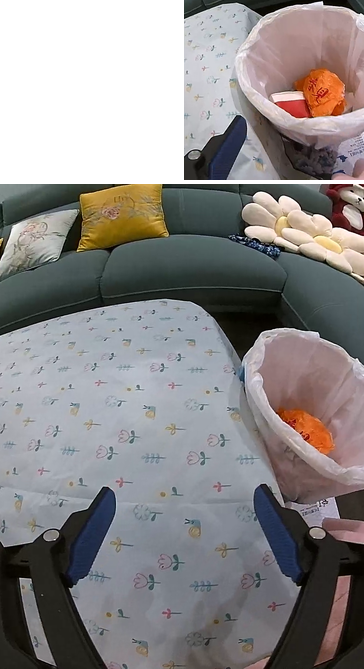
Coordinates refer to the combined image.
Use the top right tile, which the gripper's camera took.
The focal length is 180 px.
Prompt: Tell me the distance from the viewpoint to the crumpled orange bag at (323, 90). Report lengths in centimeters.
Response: around 36.0 centimeters

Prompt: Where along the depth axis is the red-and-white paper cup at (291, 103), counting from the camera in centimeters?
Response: around 38.2 centimeters

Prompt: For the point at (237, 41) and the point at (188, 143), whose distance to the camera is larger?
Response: the point at (237, 41)

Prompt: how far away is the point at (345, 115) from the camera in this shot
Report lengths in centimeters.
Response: around 19.7 centimeters

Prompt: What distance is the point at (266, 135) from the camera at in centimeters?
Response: around 28.1 centimeters

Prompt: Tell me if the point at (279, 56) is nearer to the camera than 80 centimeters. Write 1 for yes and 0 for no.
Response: 1

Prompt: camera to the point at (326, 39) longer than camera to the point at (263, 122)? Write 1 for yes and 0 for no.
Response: 1

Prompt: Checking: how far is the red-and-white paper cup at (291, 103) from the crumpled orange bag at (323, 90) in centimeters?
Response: around 7.3 centimeters

